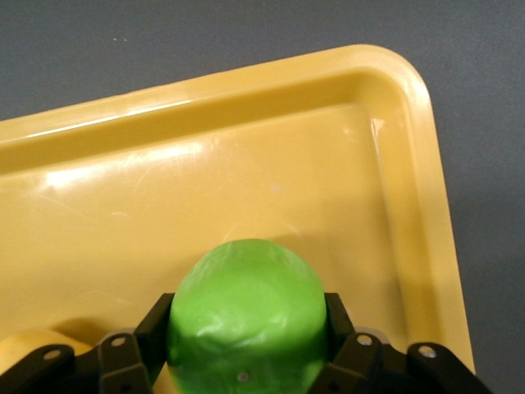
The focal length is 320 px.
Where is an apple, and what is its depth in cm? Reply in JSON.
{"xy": [247, 317], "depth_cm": 12.1}
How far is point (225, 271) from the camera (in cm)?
13.4
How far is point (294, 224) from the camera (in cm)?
20.0
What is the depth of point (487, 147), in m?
0.194
